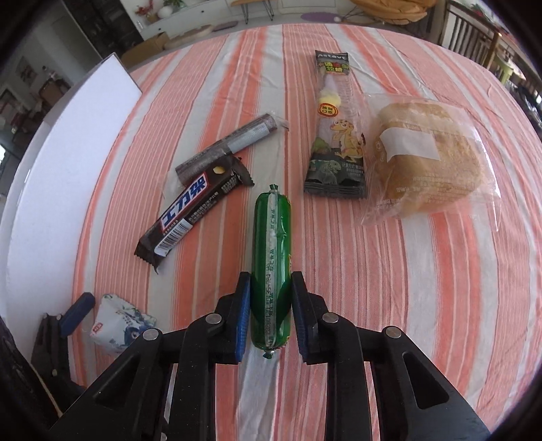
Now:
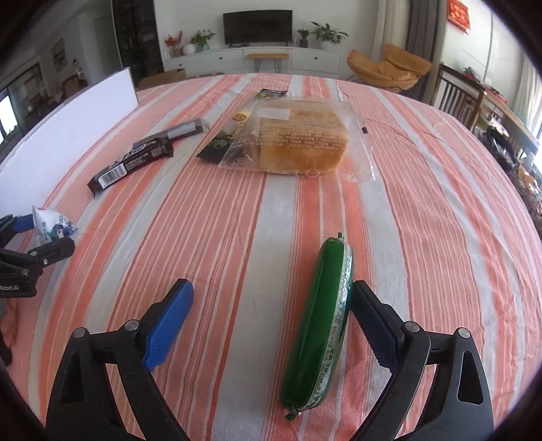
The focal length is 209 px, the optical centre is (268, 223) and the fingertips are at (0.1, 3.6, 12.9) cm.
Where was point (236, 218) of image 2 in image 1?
[388, 287]
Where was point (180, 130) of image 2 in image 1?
[246, 138]
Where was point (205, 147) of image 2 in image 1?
[306, 170]
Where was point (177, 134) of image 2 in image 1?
[244, 145]
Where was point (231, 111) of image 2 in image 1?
[296, 91]
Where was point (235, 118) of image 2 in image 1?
[323, 112]
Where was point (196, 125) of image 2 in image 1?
[269, 126]
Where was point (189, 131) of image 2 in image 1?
[260, 137]
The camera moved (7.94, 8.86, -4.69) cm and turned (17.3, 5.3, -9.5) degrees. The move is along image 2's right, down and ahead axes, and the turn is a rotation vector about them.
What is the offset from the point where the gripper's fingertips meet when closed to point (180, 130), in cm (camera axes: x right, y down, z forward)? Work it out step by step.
Same point in image 1: (246, 138)
Lens distortion: too large to triangulate
Estimated depth ≈ 21.2 cm
Right of the camera ≈ -10.3 cm
Down from the camera ≈ -10.9 cm
From the fingertips = (right, down, depth) - fingertips = (-10.3, -10.9, 21.2) - (0.1, 3.6, 12.9) = (-10.4, -14.5, 8.3) cm
Is that point where the fingertips would close? no
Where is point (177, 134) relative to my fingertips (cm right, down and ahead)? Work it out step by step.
Same point in image 1: (244, 145)
Lens distortion: too large to triangulate
Estimated depth ≈ 21.3 cm
Right of the camera ≈ -10.6 cm
Down from the camera ≈ -10.4 cm
From the fingertips = (right, down, depth) - fingertips = (-10.6, -10.4, 21.3) - (0.1, 3.6, 12.9) = (-10.7, -14.0, 8.4) cm
Is that point where the fingertips would close? no
